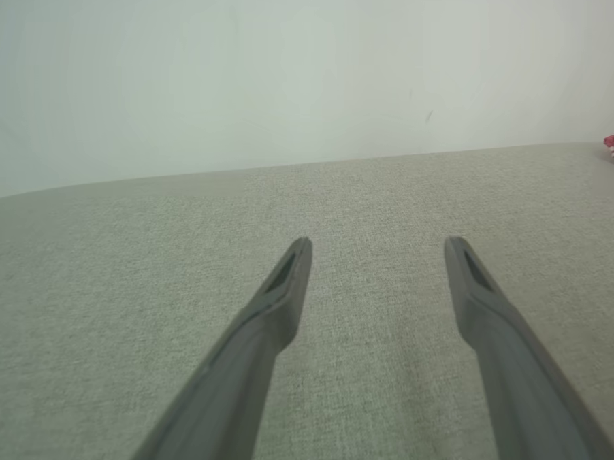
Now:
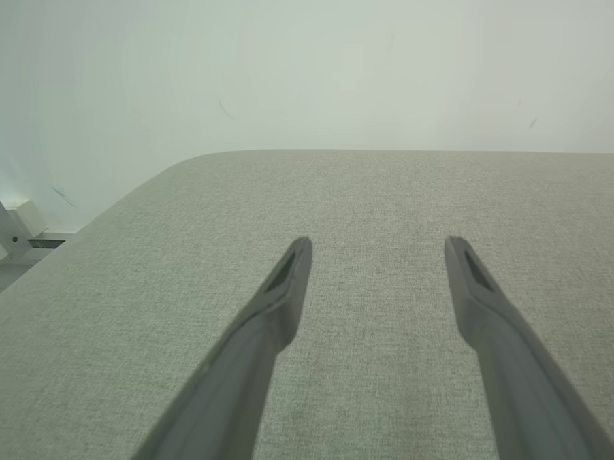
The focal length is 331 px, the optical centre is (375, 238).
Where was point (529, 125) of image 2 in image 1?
[422, 120]
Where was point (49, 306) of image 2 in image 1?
out of view
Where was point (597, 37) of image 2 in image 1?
[483, 14]
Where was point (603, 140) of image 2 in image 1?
[501, 130]
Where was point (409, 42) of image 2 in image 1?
[261, 24]
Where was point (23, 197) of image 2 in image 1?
out of view
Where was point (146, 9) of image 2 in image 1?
out of view
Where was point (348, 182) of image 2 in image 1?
[158, 239]
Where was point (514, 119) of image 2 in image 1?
[406, 114]
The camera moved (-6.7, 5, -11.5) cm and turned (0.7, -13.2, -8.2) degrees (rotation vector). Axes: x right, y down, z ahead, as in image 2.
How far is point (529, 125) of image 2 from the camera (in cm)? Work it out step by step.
Same point in image 1: (422, 120)
Lens distortion: small
Without the rotation = (422, 120) rotated by (-0.7, 13.2, 8.2) degrees = (521, 131)
Shift in x = 521 − 529 = -8 px, too small to triangulate
Depth ≈ 63.6 cm
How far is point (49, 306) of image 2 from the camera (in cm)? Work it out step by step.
Same point in image 1: out of view, so can't triangulate
Depth ≈ 24.9 cm
